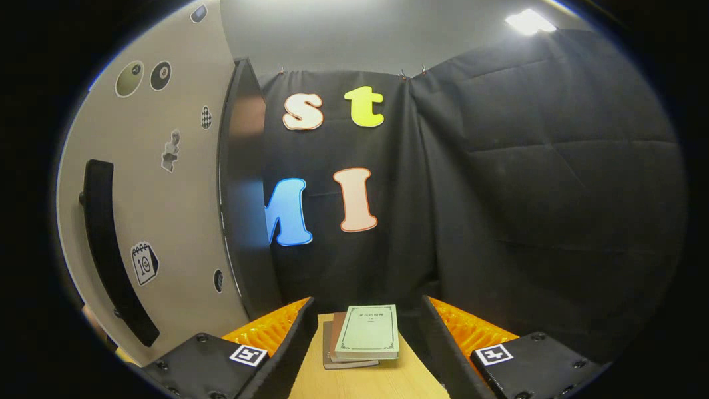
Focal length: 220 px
Between the spot at pixel (496, 258) and the spot at pixel (401, 192), the lens is nearest to the spot at pixel (496, 258).
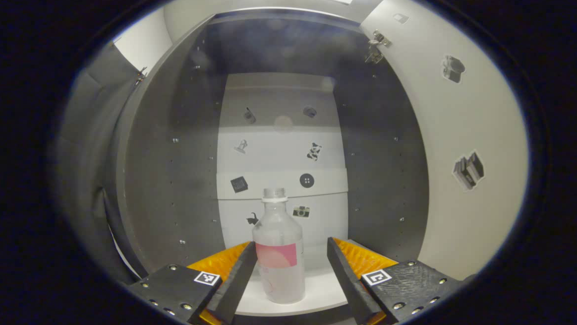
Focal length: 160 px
Between the dark cabinet at (173, 155) and the spot at pixel (385, 97), the lens is nearest to the dark cabinet at (173, 155).
